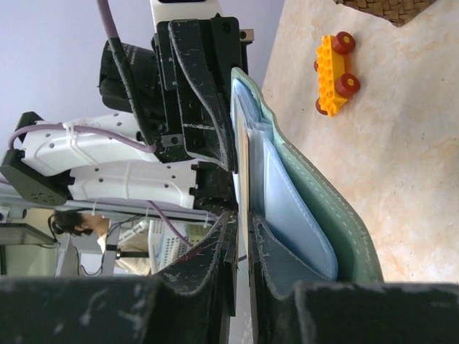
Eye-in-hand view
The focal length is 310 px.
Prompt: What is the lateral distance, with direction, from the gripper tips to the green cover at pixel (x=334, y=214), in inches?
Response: right by 1.3 inches

